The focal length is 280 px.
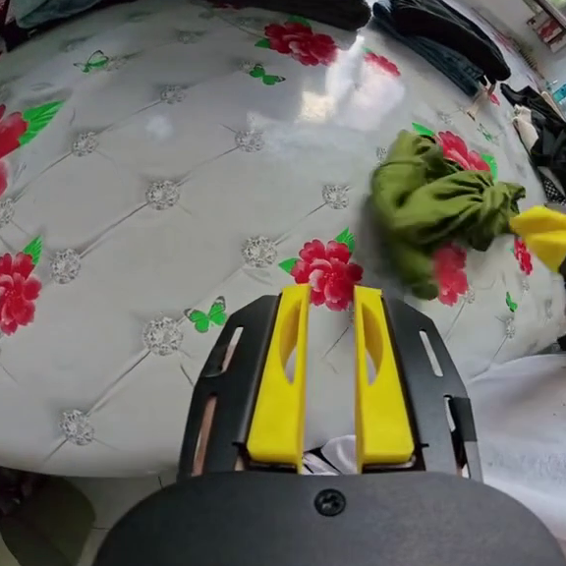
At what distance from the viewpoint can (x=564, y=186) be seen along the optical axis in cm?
49.9

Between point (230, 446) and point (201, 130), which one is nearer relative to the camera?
point (230, 446)

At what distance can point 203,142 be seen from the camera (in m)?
0.301

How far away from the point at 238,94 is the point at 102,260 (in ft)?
0.878

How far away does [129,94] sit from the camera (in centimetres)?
28.8

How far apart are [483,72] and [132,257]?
0.908 m

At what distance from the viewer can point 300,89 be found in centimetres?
35.9

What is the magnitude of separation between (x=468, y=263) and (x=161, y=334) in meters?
0.426

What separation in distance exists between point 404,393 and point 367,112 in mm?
451

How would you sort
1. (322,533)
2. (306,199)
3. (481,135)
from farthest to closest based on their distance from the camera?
1. (481,135)
2. (306,199)
3. (322,533)

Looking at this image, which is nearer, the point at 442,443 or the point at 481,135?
the point at 442,443

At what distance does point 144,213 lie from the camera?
0.878ft

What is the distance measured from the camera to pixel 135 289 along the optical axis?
9.81 inches

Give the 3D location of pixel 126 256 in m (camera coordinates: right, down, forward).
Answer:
(-0.155, -0.025, 0.254)

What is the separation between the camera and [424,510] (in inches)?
1.53

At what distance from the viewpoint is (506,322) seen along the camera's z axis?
0.367 m

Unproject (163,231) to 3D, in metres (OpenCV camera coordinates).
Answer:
(-0.122, -0.051, 0.269)

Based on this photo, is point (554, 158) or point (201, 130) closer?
point (201, 130)

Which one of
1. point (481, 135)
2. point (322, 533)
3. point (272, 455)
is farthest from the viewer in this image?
point (481, 135)

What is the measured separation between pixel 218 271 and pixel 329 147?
22.2 cm

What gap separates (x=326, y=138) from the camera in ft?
1.147

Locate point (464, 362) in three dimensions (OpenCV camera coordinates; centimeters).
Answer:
(25.3, 11.3, 32.5)

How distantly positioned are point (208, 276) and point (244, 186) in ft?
0.358
